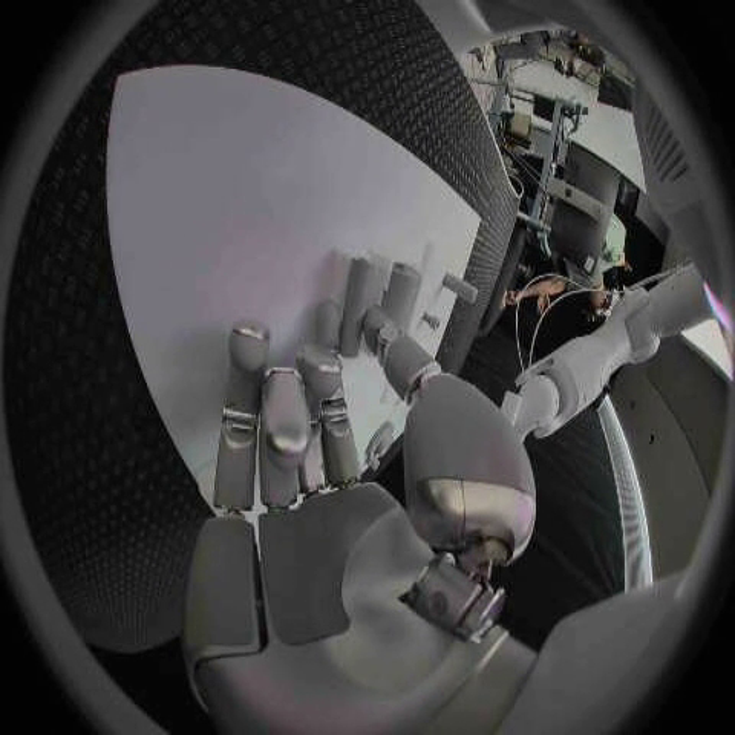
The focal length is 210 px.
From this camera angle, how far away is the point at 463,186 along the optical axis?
19.3cm

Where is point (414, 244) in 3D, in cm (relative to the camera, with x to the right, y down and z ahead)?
(4.8, -8.9, 17.2)

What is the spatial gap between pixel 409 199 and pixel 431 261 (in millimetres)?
74

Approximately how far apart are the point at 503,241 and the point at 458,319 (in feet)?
0.905

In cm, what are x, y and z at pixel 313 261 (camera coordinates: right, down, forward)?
(-2.8, -4.9, 11.2)

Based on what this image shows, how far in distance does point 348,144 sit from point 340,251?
5.3 centimetres

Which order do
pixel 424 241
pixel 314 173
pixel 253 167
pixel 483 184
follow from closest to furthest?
pixel 253 167 → pixel 314 173 → pixel 424 241 → pixel 483 184

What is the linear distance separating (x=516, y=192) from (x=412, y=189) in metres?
0.508

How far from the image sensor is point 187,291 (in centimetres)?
6.9

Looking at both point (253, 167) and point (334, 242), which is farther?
point (334, 242)

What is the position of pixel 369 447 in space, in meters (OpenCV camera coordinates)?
(0.013, 0.106, 0.319)

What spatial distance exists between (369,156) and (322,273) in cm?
6.7

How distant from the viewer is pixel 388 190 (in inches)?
4.89

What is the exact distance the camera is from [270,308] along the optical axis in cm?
10.5

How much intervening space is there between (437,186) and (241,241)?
0.175m

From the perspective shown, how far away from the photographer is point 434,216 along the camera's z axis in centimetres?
17.6

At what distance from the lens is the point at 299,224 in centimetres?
9.5

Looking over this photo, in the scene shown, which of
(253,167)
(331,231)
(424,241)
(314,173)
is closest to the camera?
(253,167)

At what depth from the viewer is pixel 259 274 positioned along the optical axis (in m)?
0.092

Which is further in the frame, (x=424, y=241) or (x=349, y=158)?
(x=424, y=241)

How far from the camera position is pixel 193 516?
0.392 ft

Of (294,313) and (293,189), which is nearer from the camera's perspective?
(293,189)

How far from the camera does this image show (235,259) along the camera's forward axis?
80 millimetres
